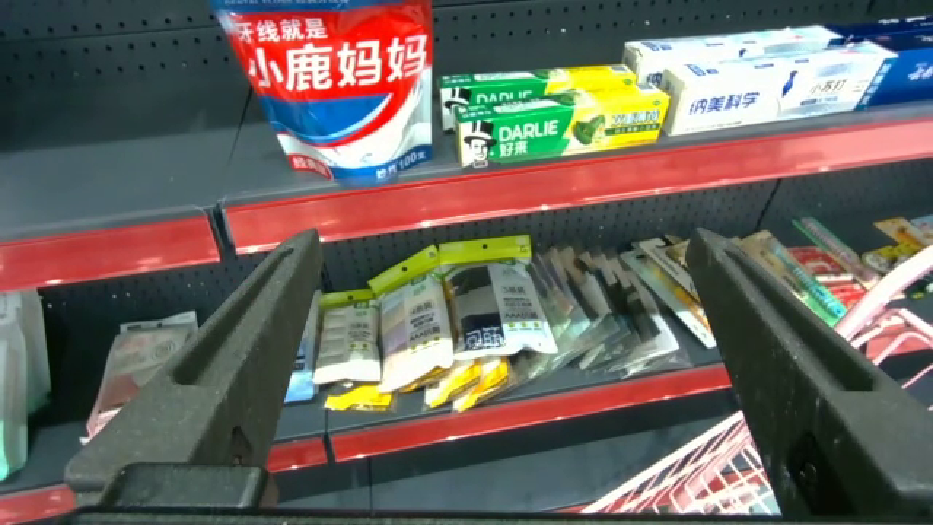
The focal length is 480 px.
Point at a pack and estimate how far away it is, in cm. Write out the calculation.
Location: (331, 53)
Edges: (255, 92), (430, 92)
Span in the image = 430 − 255 = 175 px
Actual span ≈ 13.0 cm
Depth = focal length × actual span / span in the image = 480 × 13.0 / 175 = 35.7 cm
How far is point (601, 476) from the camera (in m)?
0.994
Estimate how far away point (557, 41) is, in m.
0.635
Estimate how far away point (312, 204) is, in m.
0.390
